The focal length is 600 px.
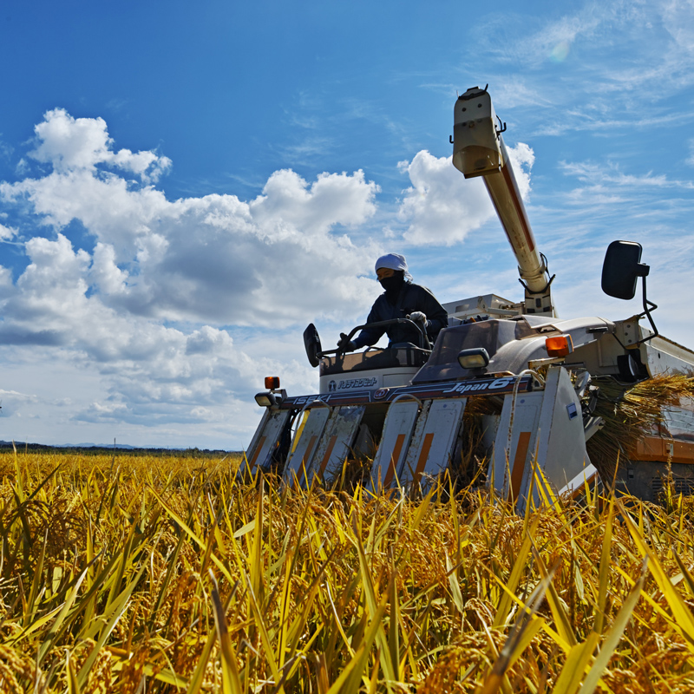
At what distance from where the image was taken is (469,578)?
174 centimetres

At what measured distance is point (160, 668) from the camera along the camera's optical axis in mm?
1068

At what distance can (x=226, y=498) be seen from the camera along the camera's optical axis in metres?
2.79

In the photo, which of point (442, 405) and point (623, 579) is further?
point (442, 405)

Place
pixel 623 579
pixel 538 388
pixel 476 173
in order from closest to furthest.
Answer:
pixel 623 579 < pixel 538 388 < pixel 476 173

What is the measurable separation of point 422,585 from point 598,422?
3.34 meters

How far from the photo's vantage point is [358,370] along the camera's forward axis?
592 centimetres

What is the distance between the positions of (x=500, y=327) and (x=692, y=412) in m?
2.15

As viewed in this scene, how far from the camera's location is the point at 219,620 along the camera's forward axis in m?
0.70

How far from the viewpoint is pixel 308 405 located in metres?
5.41

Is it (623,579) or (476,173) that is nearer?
(623,579)

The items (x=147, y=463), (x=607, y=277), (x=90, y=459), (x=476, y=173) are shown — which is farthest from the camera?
(x=90, y=459)

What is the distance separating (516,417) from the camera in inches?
160

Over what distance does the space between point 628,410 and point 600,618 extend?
169 inches

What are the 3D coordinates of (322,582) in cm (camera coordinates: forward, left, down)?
(160, 7, 62)

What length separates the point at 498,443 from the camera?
3971 mm

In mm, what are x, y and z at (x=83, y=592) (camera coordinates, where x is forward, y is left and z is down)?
(1605, 699, 653)

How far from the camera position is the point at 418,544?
1864 millimetres

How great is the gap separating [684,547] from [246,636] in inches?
62.8

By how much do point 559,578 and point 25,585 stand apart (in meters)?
1.51

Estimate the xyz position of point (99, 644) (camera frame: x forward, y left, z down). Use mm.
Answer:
(1024, 420, 503)

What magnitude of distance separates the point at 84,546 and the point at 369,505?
118cm

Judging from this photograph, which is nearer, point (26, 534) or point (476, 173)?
point (26, 534)
